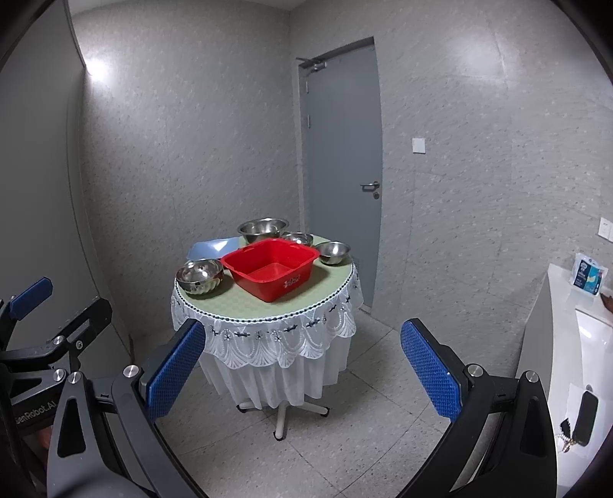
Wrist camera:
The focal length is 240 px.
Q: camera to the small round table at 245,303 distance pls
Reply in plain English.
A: 0.61 m from the camera.
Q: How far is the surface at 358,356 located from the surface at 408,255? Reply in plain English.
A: Just about 0.79 m.
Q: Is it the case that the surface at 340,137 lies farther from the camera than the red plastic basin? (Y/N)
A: Y
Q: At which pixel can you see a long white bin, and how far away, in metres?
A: I can't spot any long white bin.
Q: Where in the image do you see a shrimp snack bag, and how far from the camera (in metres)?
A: I can't find the shrimp snack bag in this picture.
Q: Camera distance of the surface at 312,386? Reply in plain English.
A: Looks like 0.69 m.
